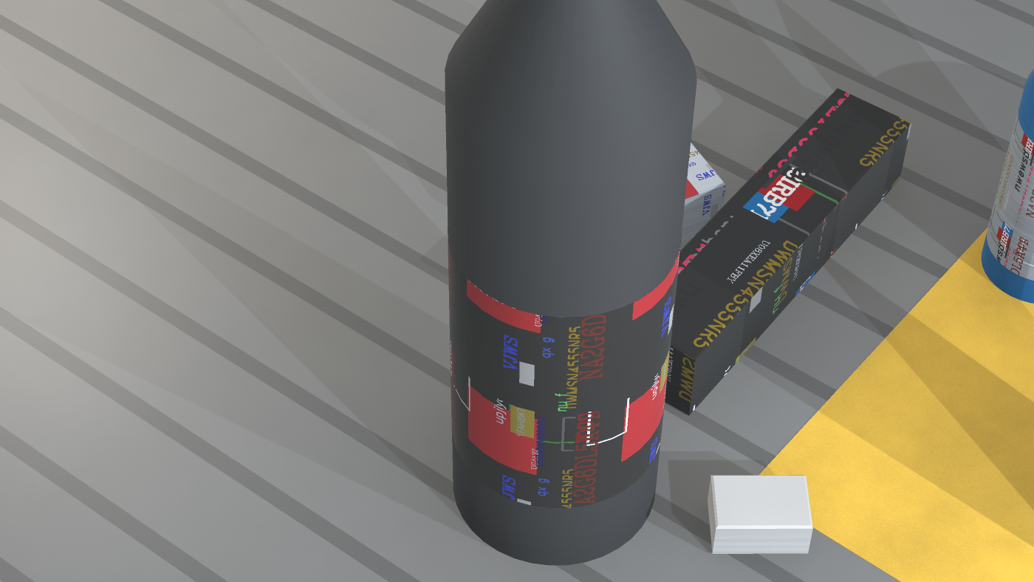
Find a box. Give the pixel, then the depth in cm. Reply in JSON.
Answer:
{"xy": [778, 237], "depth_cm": 92.1}

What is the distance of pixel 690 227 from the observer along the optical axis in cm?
96.8

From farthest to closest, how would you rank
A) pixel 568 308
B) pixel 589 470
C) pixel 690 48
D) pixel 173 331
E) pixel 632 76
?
pixel 690 48 > pixel 173 331 > pixel 589 470 > pixel 568 308 > pixel 632 76

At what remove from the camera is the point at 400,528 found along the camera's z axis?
857 mm

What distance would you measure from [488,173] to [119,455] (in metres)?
0.274

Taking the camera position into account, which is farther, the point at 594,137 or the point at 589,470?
the point at 589,470

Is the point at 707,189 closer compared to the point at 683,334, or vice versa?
the point at 683,334

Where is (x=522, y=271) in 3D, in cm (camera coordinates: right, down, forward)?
(0.2, -0.7, 71.8)

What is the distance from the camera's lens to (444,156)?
1.013m

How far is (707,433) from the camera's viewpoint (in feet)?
2.934

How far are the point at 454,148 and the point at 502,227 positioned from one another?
0.106 feet

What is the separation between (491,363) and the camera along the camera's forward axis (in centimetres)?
76.5

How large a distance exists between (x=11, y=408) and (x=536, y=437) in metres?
0.260

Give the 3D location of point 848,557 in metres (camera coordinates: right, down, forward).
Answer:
(0.140, 0.112, 0.849)

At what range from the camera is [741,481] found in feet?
2.793

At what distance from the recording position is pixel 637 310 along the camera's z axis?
742mm

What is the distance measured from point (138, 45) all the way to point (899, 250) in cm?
41.1

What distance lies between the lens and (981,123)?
1034 mm
